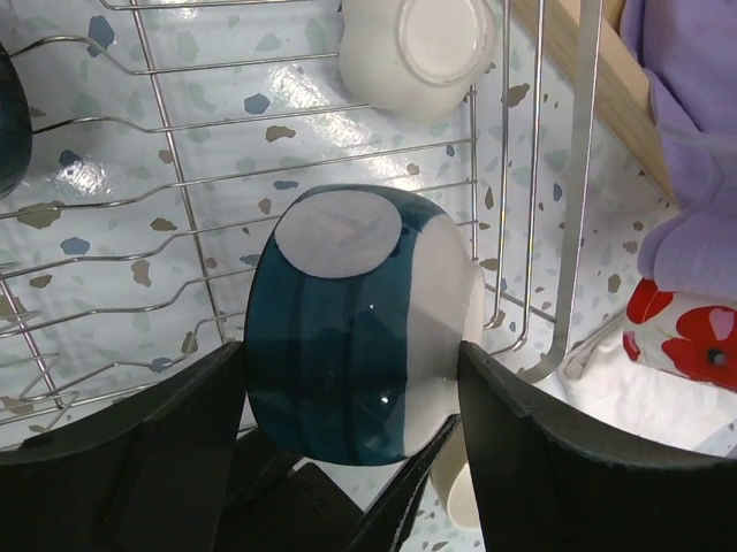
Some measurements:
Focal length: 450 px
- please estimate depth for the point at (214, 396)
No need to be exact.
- 116 mm
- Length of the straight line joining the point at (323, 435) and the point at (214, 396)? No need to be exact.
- 42 mm
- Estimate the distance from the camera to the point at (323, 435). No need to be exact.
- 143 mm
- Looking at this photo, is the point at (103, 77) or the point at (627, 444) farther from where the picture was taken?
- the point at (103, 77)
